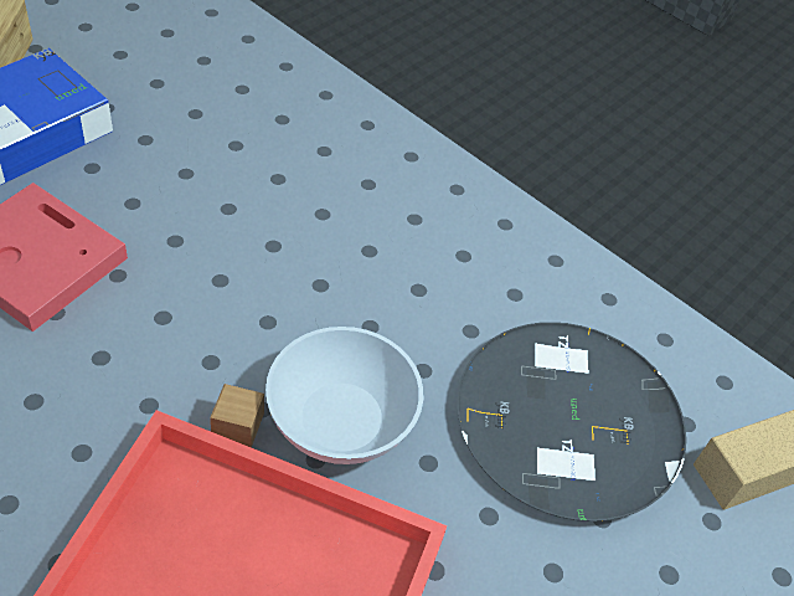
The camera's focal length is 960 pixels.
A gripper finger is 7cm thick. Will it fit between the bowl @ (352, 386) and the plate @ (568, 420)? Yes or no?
no

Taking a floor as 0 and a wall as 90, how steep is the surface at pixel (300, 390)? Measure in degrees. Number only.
41

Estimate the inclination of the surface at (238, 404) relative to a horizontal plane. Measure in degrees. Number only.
0

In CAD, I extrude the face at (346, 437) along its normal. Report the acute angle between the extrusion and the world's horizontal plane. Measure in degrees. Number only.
90

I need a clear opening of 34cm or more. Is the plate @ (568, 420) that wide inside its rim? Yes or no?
no

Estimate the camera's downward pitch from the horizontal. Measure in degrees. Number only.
50

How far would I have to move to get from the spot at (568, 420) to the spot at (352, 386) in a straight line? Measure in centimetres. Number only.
15

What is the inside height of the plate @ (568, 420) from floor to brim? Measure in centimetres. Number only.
1

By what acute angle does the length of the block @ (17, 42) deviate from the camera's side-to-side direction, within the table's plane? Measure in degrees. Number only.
86

